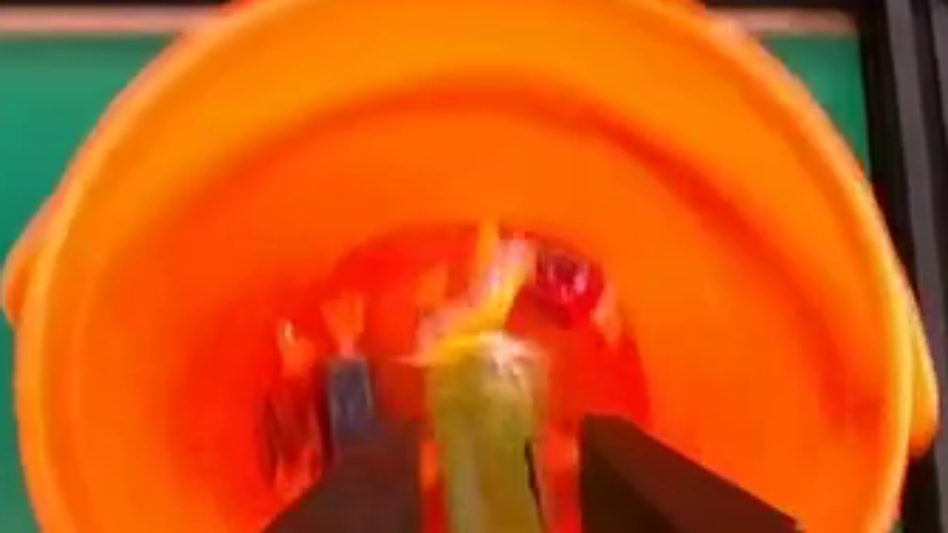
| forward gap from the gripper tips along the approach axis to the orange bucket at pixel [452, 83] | 91 millimeters |
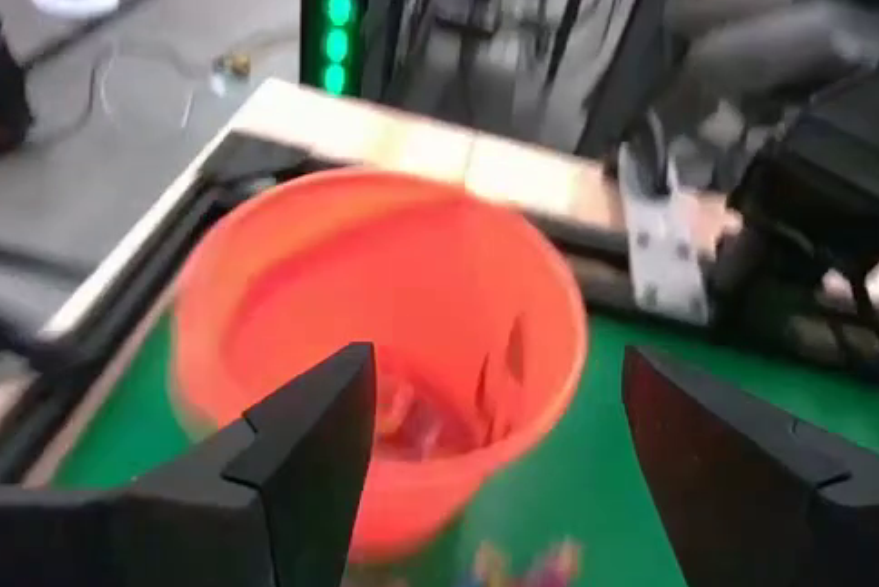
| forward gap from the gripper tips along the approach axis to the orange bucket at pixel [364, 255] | 178 millimeters |
